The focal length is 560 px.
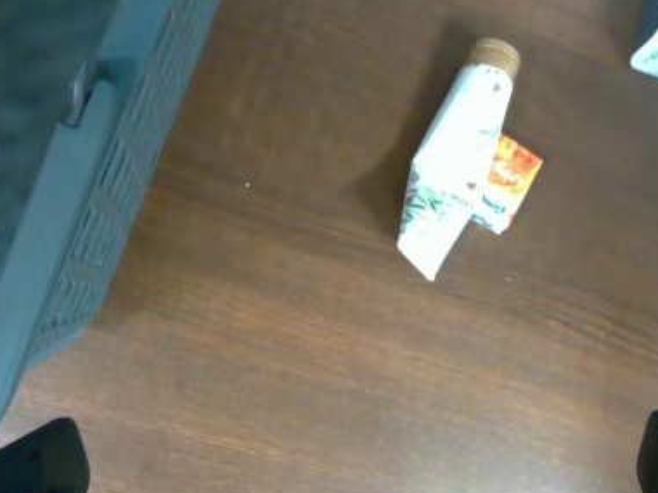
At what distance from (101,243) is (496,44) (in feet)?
1.182

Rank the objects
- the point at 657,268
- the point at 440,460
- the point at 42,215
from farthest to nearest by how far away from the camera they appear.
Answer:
the point at 657,268, the point at 440,460, the point at 42,215

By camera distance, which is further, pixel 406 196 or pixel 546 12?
pixel 546 12

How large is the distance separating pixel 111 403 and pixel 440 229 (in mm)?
290

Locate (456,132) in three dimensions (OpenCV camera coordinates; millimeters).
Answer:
(109, -97, 472)

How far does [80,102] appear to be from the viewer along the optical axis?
0.717 feet

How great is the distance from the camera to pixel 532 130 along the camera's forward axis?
523mm

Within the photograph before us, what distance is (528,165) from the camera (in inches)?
19.24

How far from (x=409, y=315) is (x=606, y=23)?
36.5 cm

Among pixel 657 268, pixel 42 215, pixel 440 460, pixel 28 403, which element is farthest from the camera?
pixel 657 268

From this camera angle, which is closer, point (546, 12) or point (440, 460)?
point (440, 460)

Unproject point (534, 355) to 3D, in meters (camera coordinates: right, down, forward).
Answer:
(0.185, 0.098, 0.492)

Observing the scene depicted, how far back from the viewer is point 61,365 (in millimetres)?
437

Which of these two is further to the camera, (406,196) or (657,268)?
(657,268)

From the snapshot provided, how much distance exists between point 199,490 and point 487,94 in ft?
1.300

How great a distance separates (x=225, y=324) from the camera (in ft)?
1.505

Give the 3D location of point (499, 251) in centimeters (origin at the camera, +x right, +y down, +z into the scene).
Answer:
(15.5, 0.5, 50.1)

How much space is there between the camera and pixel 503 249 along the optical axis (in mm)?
502

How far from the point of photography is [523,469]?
18.77 inches

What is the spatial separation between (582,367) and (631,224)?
14.9cm

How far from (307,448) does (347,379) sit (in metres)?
0.063

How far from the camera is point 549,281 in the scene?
0.504m

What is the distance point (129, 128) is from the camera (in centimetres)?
29.3
